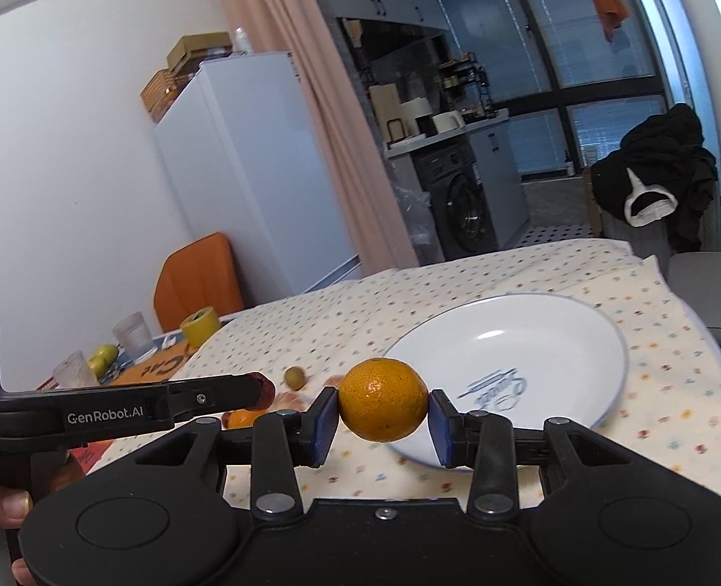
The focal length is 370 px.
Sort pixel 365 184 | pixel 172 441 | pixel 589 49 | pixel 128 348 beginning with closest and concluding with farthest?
pixel 172 441, pixel 128 348, pixel 365 184, pixel 589 49

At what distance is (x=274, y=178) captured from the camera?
115.7cm

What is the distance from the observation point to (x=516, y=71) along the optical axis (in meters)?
2.24

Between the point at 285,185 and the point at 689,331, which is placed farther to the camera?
the point at 285,185

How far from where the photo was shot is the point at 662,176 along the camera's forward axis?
771 mm

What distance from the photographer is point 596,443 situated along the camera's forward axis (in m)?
0.07

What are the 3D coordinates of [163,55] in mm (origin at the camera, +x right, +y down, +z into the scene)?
(-941, -1117, 1294)

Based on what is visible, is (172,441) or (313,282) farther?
(313,282)

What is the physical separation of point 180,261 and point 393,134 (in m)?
1.15

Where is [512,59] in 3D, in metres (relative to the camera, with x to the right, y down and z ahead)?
(1.092, -1.765, 2.213)

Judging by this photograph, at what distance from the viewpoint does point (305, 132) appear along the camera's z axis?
124.2cm

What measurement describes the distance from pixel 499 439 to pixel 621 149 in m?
1.24

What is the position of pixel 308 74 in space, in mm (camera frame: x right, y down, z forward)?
(-206, -816, 1213)

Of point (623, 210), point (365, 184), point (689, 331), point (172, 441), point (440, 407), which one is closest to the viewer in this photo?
point (172, 441)

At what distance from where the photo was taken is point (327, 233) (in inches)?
52.04

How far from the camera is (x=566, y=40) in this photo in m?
1.84

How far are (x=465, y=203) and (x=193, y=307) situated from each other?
145.2 centimetres

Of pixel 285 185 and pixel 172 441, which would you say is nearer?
pixel 172 441

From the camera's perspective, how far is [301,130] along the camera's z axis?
1.23 metres

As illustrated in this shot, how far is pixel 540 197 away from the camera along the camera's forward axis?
2515mm

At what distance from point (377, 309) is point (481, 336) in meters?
0.19

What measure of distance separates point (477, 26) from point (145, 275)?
2812 mm

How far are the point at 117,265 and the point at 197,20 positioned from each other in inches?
50.25
